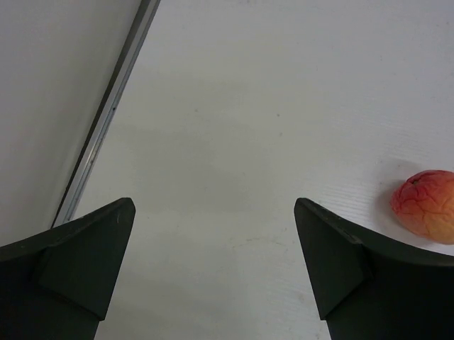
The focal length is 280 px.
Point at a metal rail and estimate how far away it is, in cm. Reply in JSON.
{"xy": [106, 113], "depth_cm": 35.8}
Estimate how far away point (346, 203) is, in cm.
28.4
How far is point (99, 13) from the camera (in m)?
0.365
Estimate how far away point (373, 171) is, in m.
0.290
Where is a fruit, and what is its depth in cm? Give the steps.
Location: (425, 206)
Opposite edges: (421, 172), (421, 236)
Span in the image = 236 - 172 = 64 px
Actual span: about 5.7 cm
Depth = focal length * actual span / span in the image = 280 * 5.7 / 64 = 24.9 cm
